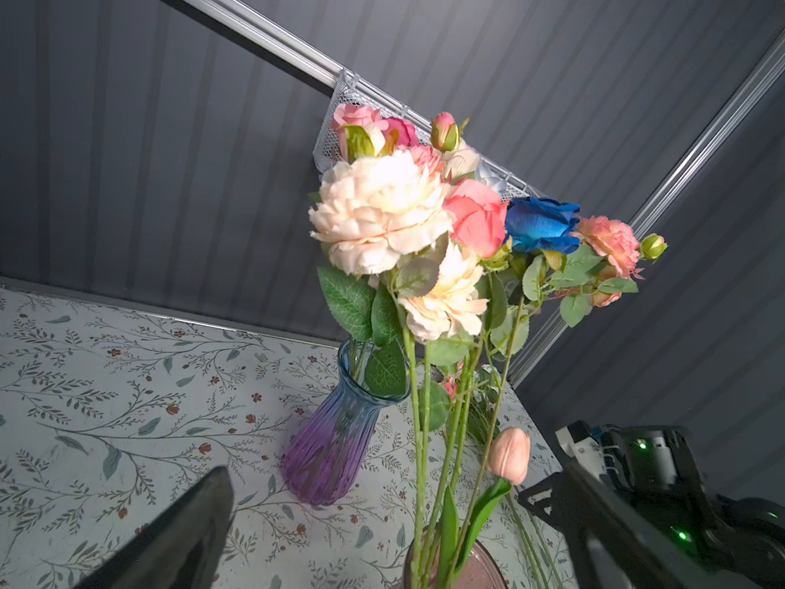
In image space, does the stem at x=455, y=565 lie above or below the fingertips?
below
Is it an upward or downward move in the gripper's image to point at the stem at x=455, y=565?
down
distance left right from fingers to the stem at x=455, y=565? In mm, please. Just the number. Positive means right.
50
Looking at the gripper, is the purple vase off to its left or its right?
left
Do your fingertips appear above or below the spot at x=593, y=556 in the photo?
above
